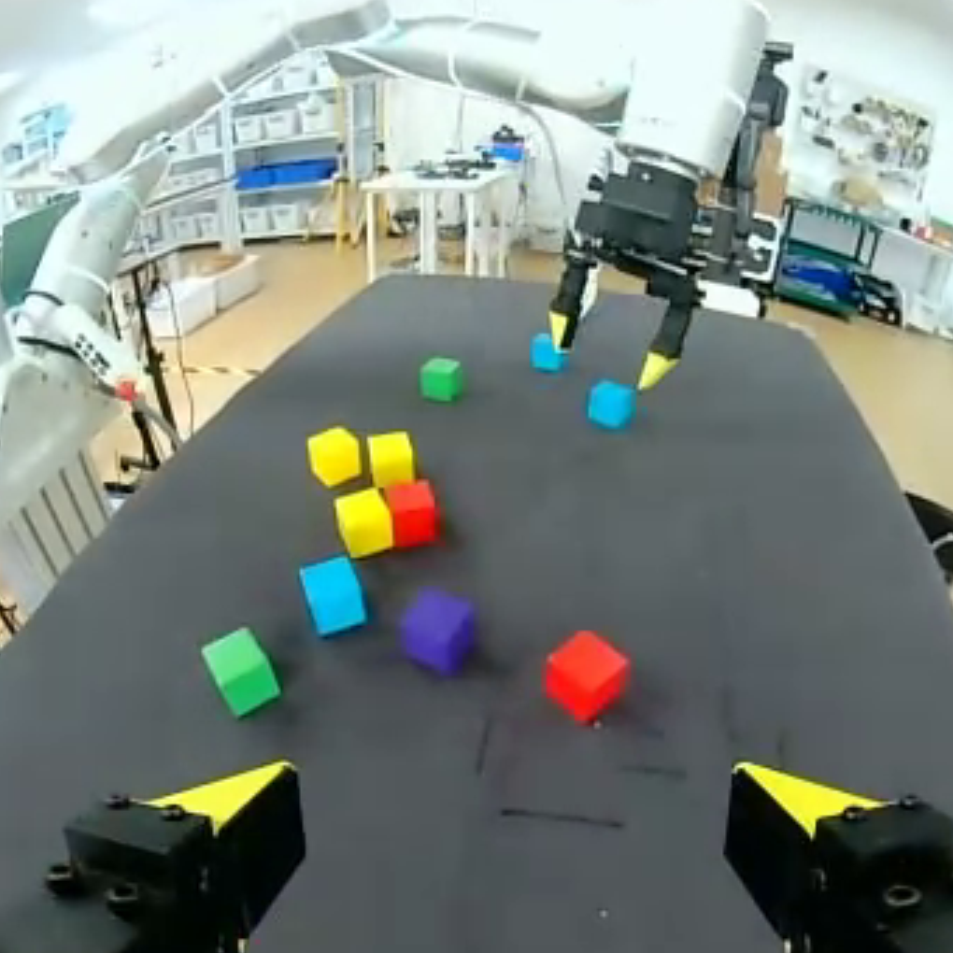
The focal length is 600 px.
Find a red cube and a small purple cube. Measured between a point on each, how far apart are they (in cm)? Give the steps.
Red cube: at (584, 676), depth ≈ 29.0 cm
Small purple cube: at (441, 620), depth ≈ 30.7 cm
Gap across the image ≈ 7.8 cm
Depth gap = 30.7 - 29.0 = 1.7 cm
Straight-line distance = √(gap across the image² + depth gap²) = √(7.8² + 1.7²) = 8.0 cm
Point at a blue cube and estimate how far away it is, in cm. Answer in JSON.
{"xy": [329, 584], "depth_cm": 32.1}
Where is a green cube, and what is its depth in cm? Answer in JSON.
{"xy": [234, 657], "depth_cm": 27.5}
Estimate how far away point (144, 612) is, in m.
0.329
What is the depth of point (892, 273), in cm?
355.3
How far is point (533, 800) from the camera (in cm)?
26.5
